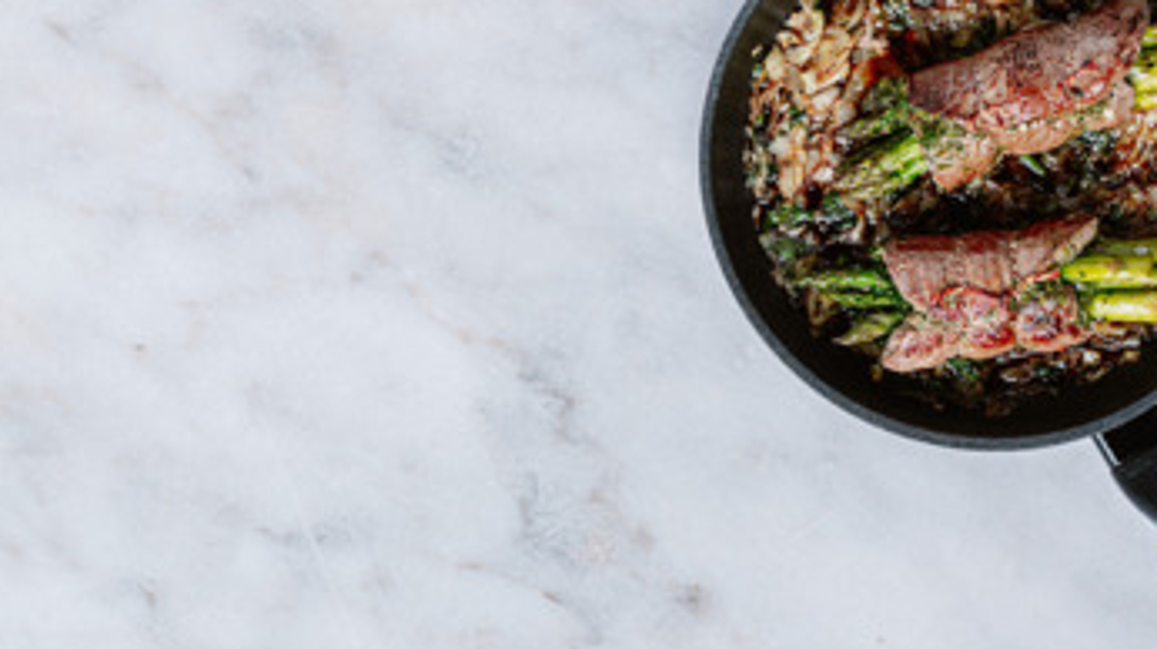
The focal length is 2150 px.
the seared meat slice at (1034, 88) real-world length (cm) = 10
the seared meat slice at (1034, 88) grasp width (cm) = 5
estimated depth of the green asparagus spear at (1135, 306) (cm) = 91
